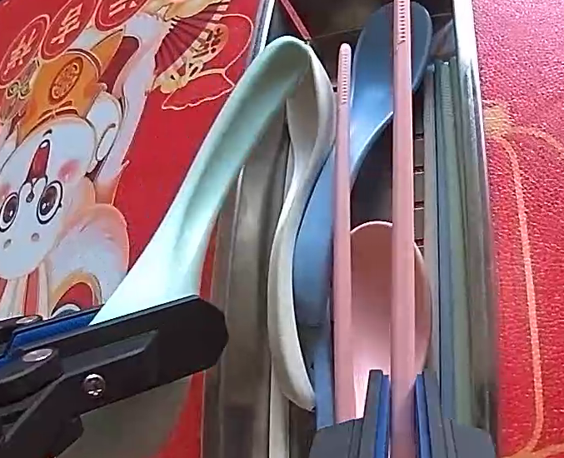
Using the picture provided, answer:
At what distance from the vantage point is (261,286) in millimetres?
195

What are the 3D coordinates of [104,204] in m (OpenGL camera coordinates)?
(-0.105, 0.015, -0.289)

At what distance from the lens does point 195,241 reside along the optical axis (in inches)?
5.87

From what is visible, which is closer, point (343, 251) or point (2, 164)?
point (343, 251)

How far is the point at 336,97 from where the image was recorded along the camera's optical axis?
0.204 m

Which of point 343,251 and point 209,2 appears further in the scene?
point 209,2

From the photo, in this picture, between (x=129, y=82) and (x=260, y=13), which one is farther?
(x=129, y=82)

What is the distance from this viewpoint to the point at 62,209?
0.308 metres

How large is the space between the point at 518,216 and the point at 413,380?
0.322 feet

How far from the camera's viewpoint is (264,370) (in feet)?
0.623

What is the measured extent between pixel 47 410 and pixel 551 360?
15.7 centimetres

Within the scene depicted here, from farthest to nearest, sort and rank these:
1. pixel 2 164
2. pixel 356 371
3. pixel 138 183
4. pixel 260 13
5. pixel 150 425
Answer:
pixel 2 164 → pixel 138 183 → pixel 260 13 → pixel 356 371 → pixel 150 425

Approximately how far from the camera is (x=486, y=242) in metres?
0.143

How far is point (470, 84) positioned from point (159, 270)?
118 millimetres

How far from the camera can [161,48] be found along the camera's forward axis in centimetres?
32.2

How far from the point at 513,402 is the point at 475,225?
2.64 inches

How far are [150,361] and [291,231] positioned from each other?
0.311 feet

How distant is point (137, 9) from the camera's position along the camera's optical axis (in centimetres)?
36.0

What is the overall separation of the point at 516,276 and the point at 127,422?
0.461 ft

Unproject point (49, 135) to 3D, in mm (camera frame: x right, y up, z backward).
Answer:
(-175, 69, -349)

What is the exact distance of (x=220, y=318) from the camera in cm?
12.8

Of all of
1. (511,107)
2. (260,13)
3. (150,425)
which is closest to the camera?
(150,425)

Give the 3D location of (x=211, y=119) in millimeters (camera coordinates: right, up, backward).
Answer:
(-40, 59, -273)
